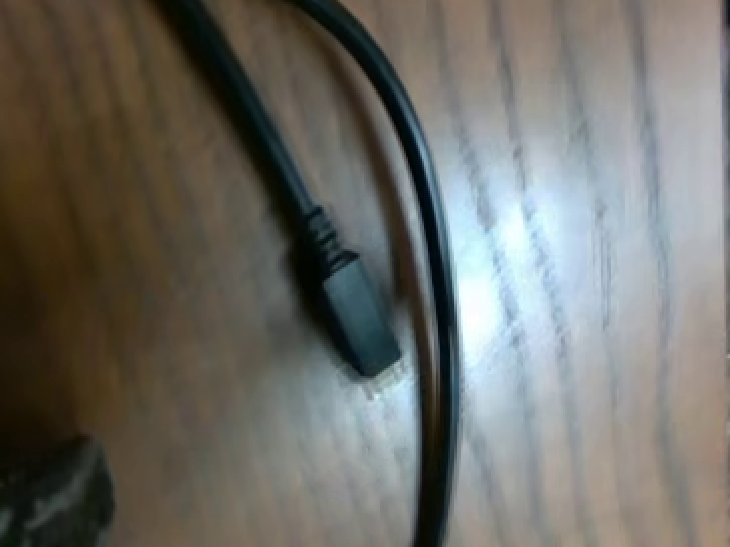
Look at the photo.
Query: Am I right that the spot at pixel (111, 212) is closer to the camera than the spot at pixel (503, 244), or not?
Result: yes
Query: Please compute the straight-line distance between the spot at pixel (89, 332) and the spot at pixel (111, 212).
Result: 1.9 centimeters
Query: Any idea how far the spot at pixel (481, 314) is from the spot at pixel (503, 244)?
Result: 1.4 centimeters
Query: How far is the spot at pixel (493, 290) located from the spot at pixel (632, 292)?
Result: 3.8 centimeters
